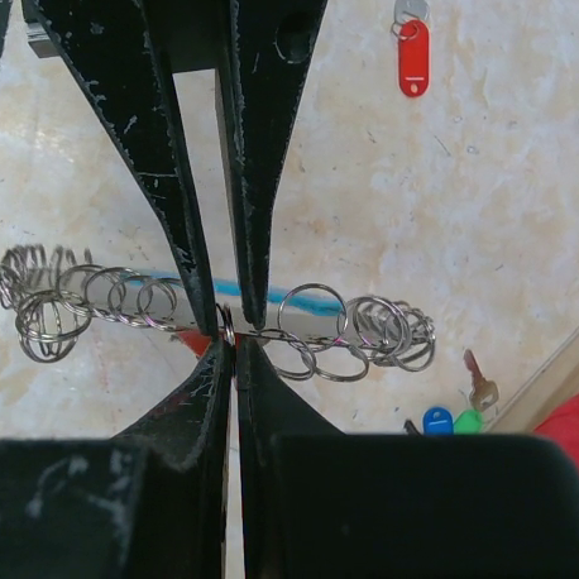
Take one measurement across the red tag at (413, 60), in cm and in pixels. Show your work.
Actual span ≈ 4.9 cm
Edge pixels: (413, 19), (413, 96)
Span in pixels = 96 - 19 = 77 px
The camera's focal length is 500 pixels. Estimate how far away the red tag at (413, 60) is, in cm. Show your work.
Distance from the camera = focal length * actual span / span in pixels = 500 * 4.9 / 77 = 31.8 cm
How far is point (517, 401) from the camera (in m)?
0.386
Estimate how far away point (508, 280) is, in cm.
37.7
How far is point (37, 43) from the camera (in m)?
0.132
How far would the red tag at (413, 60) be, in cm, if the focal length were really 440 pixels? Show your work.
Distance from the camera = focal length * actual span / span in pixels = 440 * 4.9 / 77 = 28.0 cm
